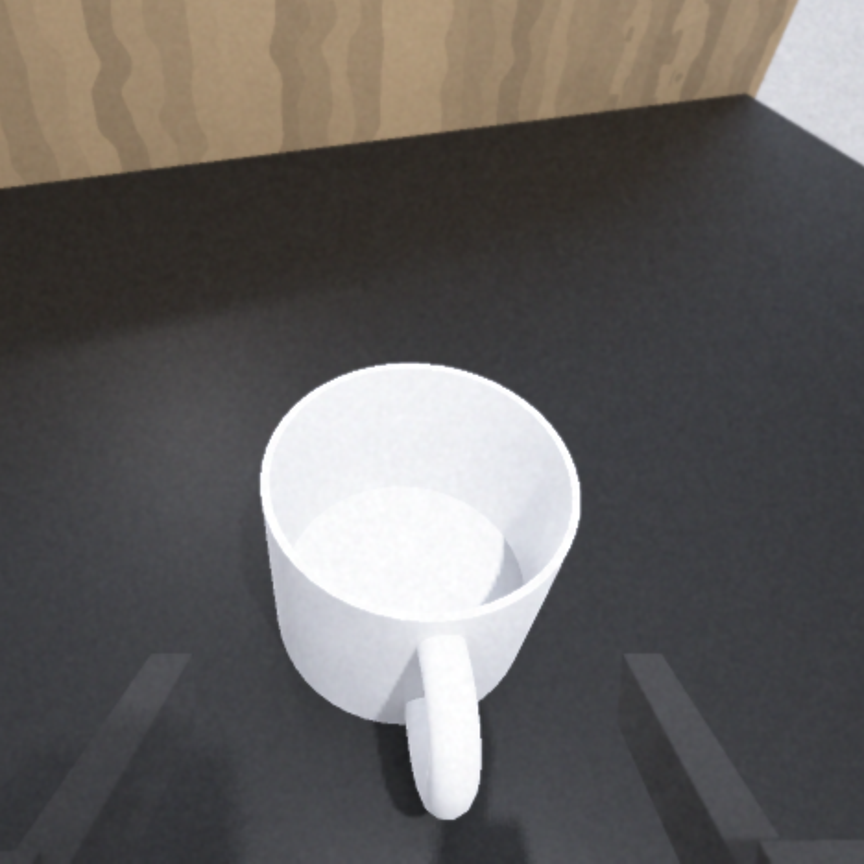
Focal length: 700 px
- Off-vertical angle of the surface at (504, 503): 0°
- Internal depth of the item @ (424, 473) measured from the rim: 5.0 cm
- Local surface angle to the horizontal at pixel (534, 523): 90°
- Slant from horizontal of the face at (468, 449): 90°
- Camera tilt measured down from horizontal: 48°
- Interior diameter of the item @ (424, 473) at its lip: 6.8 cm
